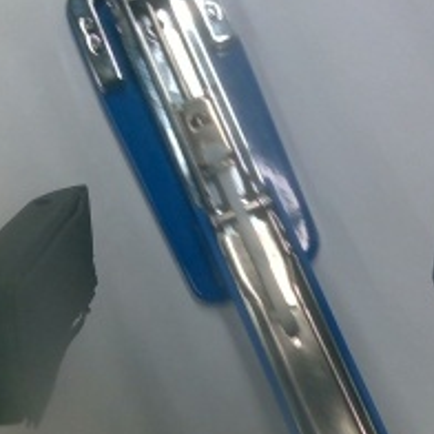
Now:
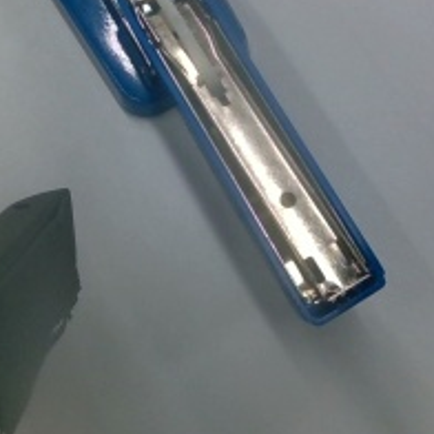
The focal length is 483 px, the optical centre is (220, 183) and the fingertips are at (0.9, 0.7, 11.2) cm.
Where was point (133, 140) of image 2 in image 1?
[198, 327]
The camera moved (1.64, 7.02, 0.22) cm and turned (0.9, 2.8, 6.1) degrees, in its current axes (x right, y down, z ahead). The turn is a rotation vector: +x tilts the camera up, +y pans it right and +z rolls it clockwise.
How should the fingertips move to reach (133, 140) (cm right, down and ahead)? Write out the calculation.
In image 1: (198, 327)
Lens distortion: small
Without the rotation = (198, 327) rotated by (-0.9, -2.8, -6.1) degrees = (190, 338)
Parallax in y = 338 − 140 = 198 px
Pixels from centre = 338 − 183 = 155 px
Depth = (focal length × move down − pixels from centre × move ahead) / parallax = (483 × 7.02 − 155 × 0.22) / 198 = (3390.66 − 34.1) / 198 = 3356.56 / 198 = 17.0 cm
Right of the camera = (x − centre x) × depth / focal length = (133 − 220) × 17.0 / 483 = -3.1 cm
Down from the camera = (y − centre y) × depth / focal length = (140 − 183) × 17.0 / 483 = -1.5 cm
From the fingertips = (right, down, depth) − fingertips = (-3.1, -1.5, 17.0) − (0.9, 0.7, 11.2) = (-4.0, -2.2, 5.8) cm
If I closed now, would that point be between the fingertips? no
